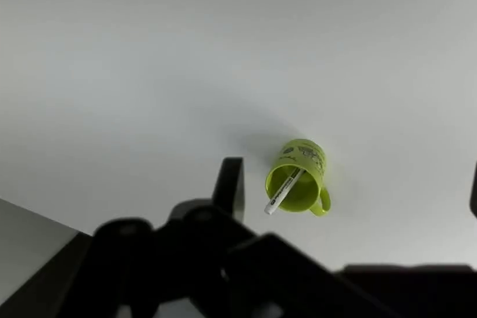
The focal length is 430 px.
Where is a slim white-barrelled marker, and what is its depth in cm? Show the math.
Position in the image: (274, 203)
Opposite edges: (266, 212), (301, 168)
Apparent size = √((301 − 266)² + (212 − 168)²) = 56 px
True size ≈ 9.0 cm
Distance from the camera = focal length × true size / apparent size = 430 × 9.0 / 56 = 69.1 cm
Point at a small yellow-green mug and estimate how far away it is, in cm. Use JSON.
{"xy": [303, 154], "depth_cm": 66.9}
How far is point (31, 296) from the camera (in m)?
1.091
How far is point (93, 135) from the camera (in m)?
0.813
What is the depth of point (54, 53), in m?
0.763
